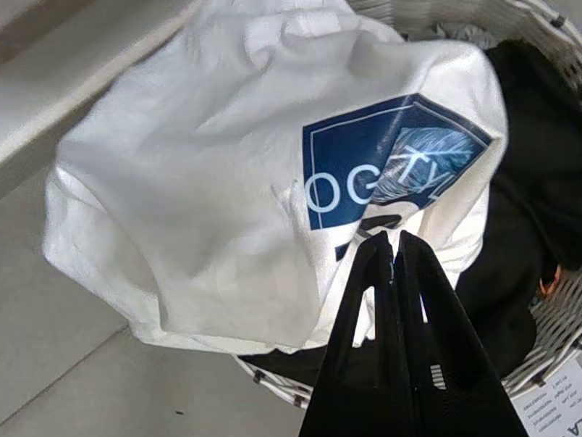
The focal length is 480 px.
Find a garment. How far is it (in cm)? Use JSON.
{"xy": [300, 132], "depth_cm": 22.8}
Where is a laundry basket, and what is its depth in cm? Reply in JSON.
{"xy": [573, 312], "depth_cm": 40.4}
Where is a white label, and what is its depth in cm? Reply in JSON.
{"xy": [564, 414], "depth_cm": 48.4}
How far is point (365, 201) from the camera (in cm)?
21.6
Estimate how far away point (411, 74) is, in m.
0.221
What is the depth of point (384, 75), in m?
0.225
